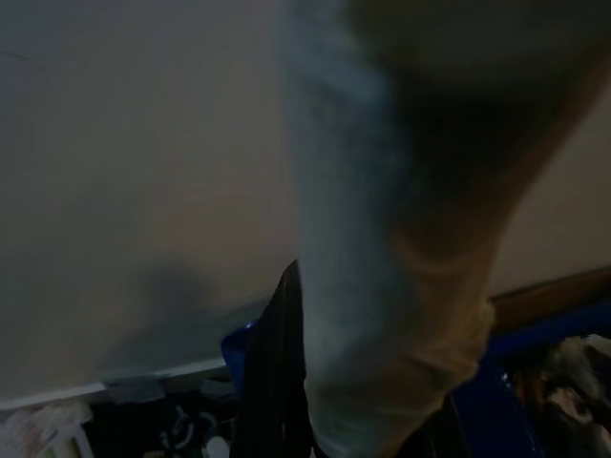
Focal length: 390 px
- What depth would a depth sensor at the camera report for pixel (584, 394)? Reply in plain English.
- The camera is 553 mm from pixel (584, 394).
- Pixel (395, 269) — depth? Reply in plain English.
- Close to 53 mm.
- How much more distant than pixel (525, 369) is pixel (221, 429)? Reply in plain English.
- Roughly 153 mm farther from the camera.
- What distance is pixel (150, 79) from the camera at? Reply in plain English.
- 283 mm or so.
